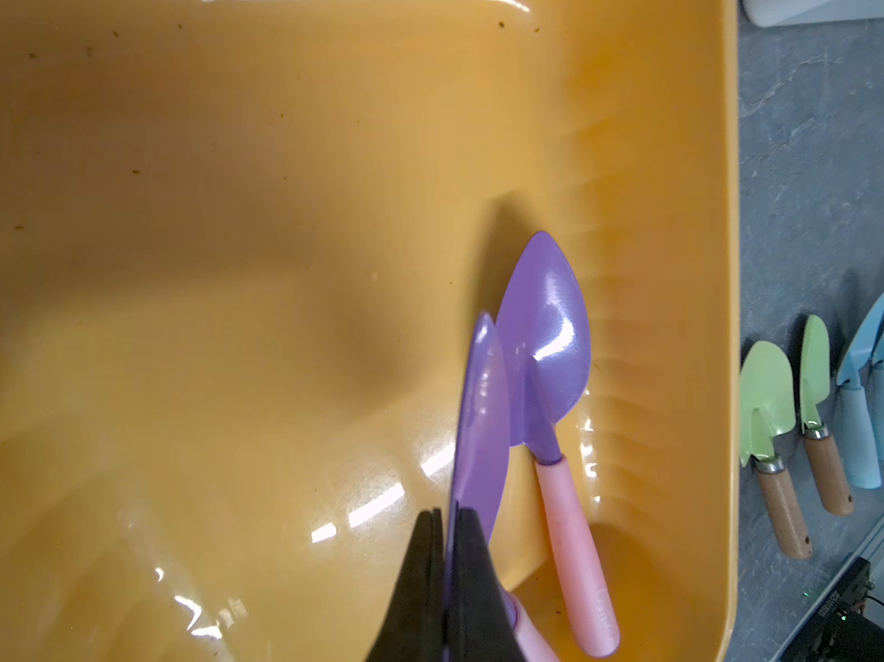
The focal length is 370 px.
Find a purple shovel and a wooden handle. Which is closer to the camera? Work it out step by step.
Purple shovel: pixel (543, 325), depth ≈ 18.6 cm
Wooden handle: pixel (822, 451), depth ≈ 35.5 cm
Compare the depths: 18.6 < 35.5
Answer: purple shovel
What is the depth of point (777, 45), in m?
0.257
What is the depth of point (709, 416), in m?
0.171
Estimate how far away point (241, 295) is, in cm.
13.2
